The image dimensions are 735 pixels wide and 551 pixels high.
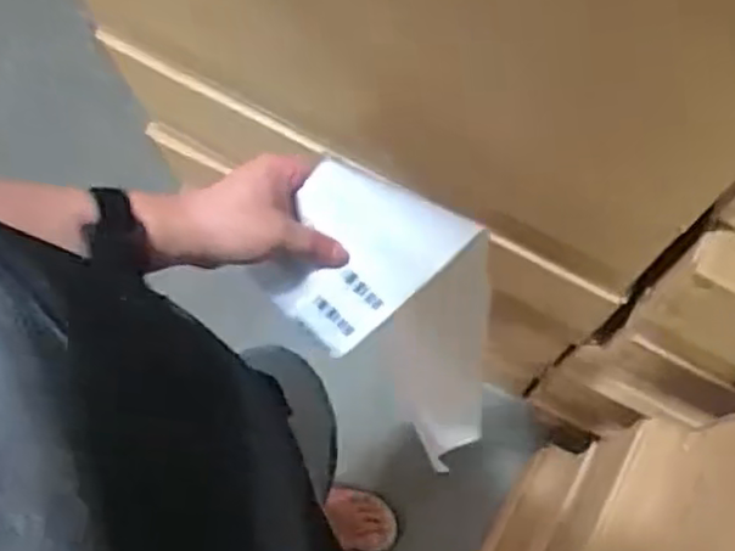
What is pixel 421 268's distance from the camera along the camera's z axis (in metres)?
0.572

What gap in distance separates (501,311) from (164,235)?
0.697 meters

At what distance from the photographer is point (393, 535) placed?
133.7 centimetres

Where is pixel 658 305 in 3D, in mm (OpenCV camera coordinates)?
(246, 25, 699)

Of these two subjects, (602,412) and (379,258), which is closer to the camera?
(379,258)

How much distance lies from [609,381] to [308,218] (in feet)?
1.894

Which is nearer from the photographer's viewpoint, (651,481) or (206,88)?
(651,481)

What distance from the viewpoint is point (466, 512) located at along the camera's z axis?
1.411 m

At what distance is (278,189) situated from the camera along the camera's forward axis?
54.8cm

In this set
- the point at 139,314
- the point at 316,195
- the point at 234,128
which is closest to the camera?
the point at 139,314

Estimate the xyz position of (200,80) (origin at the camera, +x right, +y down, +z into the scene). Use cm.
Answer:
(-16.4, -19.1, 85.3)

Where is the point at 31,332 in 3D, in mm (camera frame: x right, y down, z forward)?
(-102, 18, 263)

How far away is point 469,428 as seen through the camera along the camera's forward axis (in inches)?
34.97

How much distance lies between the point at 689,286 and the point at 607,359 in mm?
326

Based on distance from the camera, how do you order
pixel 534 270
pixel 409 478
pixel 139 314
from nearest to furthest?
pixel 139 314
pixel 534 270
pixel 409 478

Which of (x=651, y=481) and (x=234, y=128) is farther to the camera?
(x=234, y=128)

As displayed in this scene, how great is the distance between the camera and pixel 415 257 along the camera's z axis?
22.42 inches

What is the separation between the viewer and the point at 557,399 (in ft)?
4.089

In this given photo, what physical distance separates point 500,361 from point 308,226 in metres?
0.748

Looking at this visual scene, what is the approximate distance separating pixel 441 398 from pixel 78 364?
25.07 inches

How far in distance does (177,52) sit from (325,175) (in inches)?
13.09

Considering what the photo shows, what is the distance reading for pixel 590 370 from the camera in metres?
1.021

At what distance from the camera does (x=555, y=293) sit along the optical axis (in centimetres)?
87.1
